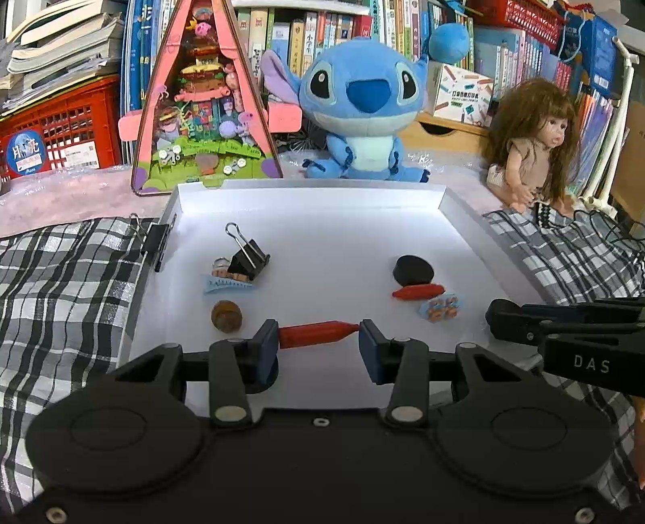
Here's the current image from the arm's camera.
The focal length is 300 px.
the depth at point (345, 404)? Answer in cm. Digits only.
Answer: 15.3
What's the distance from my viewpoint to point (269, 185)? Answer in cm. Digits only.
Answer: 28.4
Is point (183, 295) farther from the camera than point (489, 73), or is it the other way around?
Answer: point (489, 73)
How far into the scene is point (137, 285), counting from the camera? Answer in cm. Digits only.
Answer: 16.1
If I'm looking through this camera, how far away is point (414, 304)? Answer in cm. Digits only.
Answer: 21.8
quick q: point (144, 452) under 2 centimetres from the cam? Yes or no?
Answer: No
